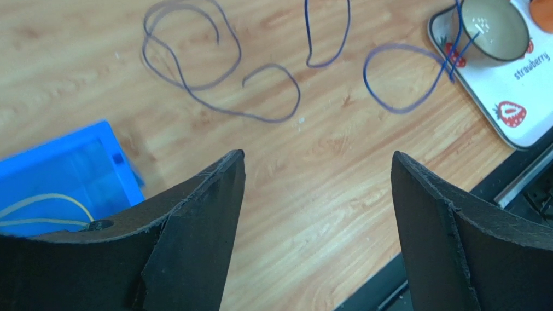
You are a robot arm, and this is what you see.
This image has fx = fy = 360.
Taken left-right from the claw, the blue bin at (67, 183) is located 9.7 in to the left.
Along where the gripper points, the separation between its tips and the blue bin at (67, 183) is 3.4 in.
